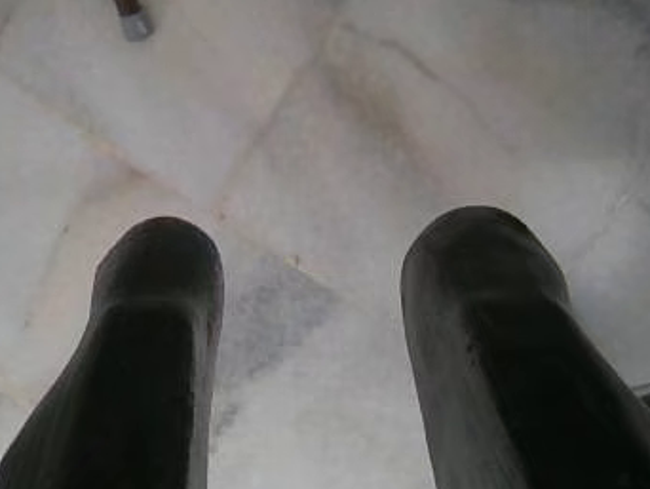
* **more distant: pixel (624, 27) or pixel (485, 214):** pixel (624, 27)
* **pixel (61, 10) range from camera (inches):** 26.7
* **sensor-to-pixel (557, 225) distance (inches):** 24.2
* **pixel (599, 164) range from camera (inches):** 24.0
* **pixel (645, 231) camera depth (inches):** 23.9
* **pixel (578, 92) z distance from camera (inches):** 24.1
* **dist pixel (557, 225) to pixel (599, 164) (inches):** 2.2
